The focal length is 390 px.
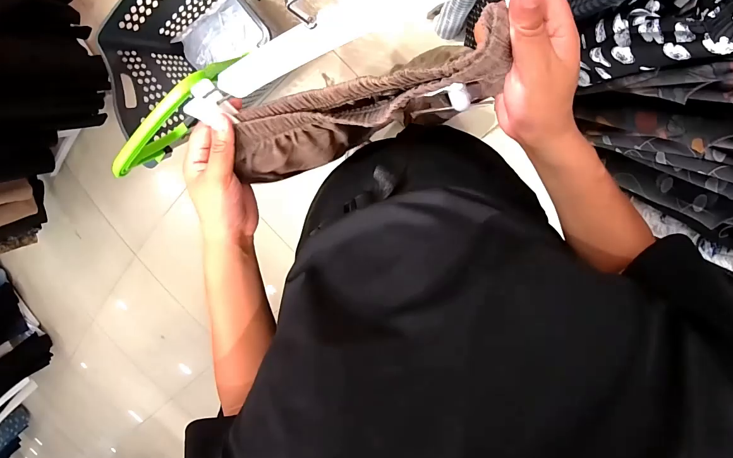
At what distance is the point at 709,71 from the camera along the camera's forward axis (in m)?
0.24

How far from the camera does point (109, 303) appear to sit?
1.61 meters

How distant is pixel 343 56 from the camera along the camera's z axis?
1224mm

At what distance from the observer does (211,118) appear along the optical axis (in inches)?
12.59

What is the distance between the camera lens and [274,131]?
34.2cm

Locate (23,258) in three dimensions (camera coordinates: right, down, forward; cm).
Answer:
(-199.7, 19.9, 159.2)

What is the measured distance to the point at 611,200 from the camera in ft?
0.93

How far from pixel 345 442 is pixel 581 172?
25.4 cm

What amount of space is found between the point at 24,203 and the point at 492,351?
5.063 ft

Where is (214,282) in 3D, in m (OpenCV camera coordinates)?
(-0.152, 0.054, 0.366)

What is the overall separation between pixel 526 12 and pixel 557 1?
0.03 metres

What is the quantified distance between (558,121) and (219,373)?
408mm

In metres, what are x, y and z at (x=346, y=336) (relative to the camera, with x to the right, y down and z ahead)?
(-0.014, 0.071, 0.251)

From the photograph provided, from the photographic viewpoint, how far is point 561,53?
0.22 m

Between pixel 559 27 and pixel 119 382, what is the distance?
2441mm

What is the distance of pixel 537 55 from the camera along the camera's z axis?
8.48 inches

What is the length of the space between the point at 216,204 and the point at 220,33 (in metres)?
1.05

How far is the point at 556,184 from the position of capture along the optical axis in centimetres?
29.8
